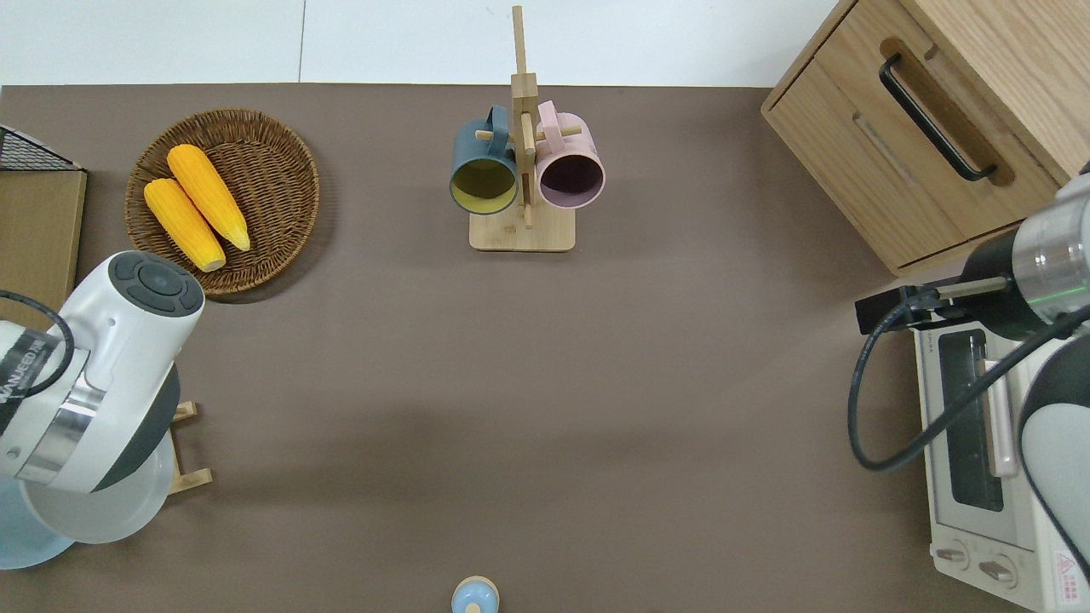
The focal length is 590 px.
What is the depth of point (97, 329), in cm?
44.1
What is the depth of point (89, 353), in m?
0.43
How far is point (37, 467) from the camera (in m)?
0.40
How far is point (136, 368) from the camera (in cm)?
43.3
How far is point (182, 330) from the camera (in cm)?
46.2
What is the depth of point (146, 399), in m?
0.44
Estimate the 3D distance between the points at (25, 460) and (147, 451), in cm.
6.9
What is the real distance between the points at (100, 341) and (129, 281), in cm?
4.8
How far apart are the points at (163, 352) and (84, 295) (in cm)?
7.1
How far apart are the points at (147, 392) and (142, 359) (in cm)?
2.4
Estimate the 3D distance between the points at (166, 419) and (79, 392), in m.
0.06
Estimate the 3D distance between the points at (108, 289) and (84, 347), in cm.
5.7
